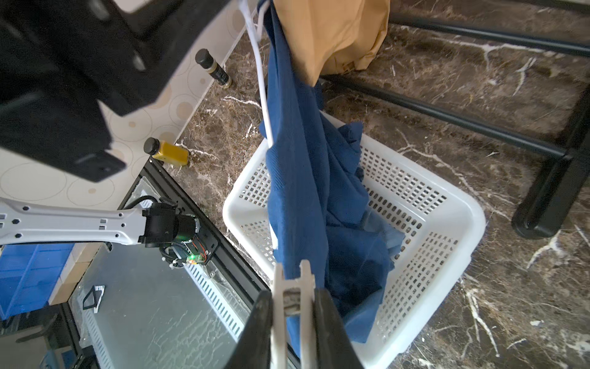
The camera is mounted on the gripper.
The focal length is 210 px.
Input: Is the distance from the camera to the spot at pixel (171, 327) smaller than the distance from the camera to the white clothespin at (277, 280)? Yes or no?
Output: No
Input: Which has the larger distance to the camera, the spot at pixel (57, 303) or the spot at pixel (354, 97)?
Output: The spot at pixel (57, 303)
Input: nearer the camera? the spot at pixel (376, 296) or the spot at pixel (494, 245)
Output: The spot at pixel (376, 296)
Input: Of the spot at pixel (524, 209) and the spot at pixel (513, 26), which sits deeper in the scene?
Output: The spot at pixel (513, 26)
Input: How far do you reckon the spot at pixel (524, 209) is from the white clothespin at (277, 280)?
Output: 16.4 inches
